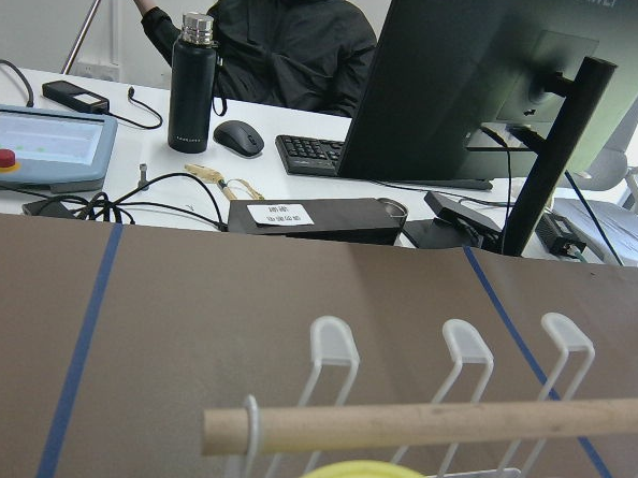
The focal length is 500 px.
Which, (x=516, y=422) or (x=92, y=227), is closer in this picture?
(x=516, y=422)

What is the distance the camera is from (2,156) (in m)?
0.654

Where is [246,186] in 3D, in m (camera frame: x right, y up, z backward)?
(-0.121, 0.088, -0.829)

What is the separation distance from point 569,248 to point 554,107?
0.272 m

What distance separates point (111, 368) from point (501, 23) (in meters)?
0.541

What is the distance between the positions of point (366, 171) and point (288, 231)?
12.9cm

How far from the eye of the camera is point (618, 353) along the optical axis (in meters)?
0.512

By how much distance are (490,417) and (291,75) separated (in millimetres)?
1286

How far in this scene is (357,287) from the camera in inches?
20.00

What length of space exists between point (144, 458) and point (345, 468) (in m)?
0.199

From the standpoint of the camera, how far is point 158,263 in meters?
0.469

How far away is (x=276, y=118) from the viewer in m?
1.110

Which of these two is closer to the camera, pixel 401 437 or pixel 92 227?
pixel 401 437

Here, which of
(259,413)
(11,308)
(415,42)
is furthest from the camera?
(415,42)

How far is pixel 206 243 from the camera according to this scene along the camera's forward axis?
1.675ft

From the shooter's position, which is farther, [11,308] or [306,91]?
[306,91]

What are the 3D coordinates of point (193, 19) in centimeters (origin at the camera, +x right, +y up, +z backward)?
(-19.5, 34.2, -77.7)

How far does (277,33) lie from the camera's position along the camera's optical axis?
1.415 m

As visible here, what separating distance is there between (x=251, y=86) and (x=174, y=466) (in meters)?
1.186

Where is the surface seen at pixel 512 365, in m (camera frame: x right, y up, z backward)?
(0.181, -0.118, -0.463)

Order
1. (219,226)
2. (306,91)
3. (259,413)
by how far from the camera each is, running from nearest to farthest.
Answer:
1. (259,413)
2. (219,226)
3. (306,91)

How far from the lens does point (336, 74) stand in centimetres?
142.9

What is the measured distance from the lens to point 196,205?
752 millimetres
